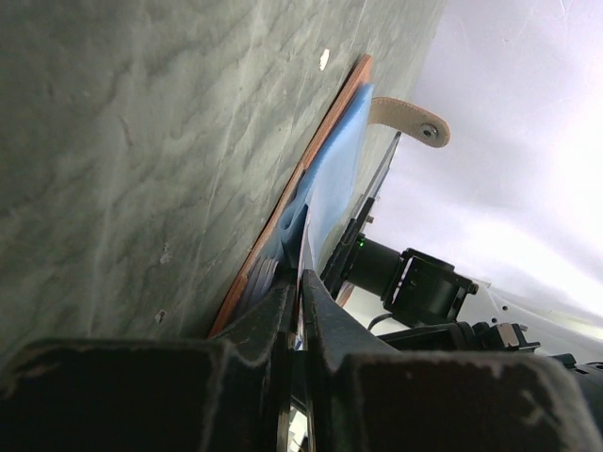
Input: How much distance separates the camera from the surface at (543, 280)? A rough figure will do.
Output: 72 centimeters.
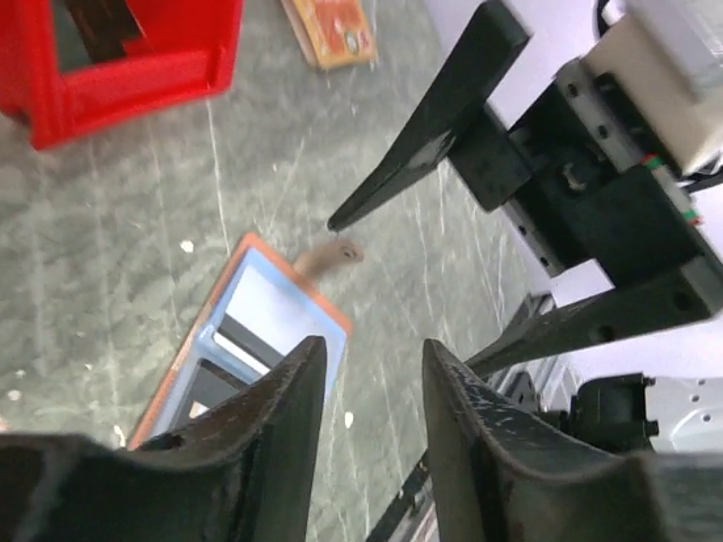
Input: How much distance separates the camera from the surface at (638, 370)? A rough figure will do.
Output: 72 centimeters.
